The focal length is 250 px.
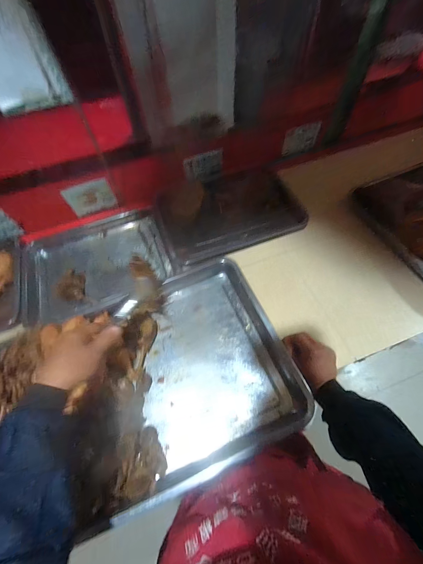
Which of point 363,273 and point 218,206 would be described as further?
point 218,206

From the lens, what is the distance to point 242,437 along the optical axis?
45.7 cm

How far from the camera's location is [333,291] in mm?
602

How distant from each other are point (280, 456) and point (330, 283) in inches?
15.36

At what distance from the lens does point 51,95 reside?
1.618 ft

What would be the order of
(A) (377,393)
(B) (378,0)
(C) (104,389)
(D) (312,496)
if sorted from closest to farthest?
1. (D) (312,496)
2. (C) (104,389)
3. (B) (378,0)
4. (A) (377,393)

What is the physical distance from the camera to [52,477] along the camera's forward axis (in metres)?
0.28

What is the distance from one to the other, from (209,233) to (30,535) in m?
0.63

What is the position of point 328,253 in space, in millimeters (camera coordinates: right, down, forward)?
(303, -74, 643)

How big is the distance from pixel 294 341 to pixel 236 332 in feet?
0.41

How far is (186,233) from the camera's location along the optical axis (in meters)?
0.70

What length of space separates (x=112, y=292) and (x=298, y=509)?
1.787ft

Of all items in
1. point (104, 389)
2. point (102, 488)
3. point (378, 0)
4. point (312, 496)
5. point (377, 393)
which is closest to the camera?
point (312, 496)

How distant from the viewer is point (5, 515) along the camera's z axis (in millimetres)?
250

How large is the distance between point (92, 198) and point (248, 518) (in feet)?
2.56

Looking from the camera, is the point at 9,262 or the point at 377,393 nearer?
the point at 9,262

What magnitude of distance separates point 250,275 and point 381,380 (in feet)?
3.92

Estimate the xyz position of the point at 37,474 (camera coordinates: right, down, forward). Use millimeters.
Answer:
(-195, 216, 278)

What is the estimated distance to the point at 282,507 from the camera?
0.28 m

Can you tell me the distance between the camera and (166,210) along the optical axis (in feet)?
2.37

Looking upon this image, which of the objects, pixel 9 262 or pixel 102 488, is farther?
pixel 9 262

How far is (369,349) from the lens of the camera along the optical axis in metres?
0.54

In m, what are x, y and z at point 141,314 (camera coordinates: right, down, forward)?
(-0.164, 0.076, 0.583)
